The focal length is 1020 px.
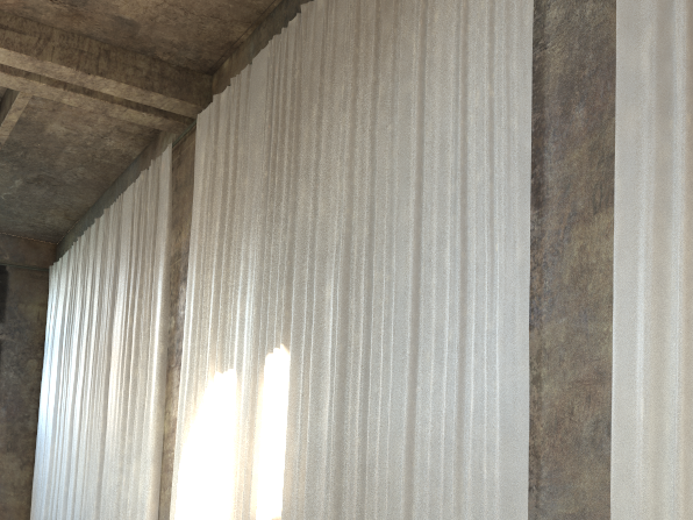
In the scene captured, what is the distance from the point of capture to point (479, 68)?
9449 millimetres

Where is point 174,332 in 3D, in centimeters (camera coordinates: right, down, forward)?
(-264, 110, 1577)

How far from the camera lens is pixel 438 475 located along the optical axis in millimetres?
8692

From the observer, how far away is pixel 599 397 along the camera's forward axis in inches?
293

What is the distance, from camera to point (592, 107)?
27.2 feet

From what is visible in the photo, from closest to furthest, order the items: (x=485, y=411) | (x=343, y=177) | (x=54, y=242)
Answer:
(x=485, y=411)
(x=343, y=177)
(x=54, y=242)

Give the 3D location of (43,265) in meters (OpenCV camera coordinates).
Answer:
(-6.89, 0.15, 23.54)

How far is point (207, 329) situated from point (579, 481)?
768 centimetres

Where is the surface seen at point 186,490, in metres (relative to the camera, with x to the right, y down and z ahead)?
(-2.18, 3.11, 13.61)

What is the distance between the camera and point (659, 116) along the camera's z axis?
290 inches

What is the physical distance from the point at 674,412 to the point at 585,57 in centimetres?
321

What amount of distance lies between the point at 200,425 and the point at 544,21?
7251mm

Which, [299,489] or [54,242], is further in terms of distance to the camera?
[54,242]

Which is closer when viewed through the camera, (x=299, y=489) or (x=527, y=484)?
(x=527, y=484)

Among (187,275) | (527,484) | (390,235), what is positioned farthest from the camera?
(187,275)

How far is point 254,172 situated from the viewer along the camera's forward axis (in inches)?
539

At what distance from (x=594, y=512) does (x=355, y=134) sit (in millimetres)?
5499

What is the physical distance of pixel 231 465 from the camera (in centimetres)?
1253

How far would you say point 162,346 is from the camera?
15.8 metres

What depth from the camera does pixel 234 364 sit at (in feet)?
43.0

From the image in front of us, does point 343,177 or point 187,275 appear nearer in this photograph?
point 343,177

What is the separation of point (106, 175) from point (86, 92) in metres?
4.24

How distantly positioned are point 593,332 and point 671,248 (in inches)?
36.8
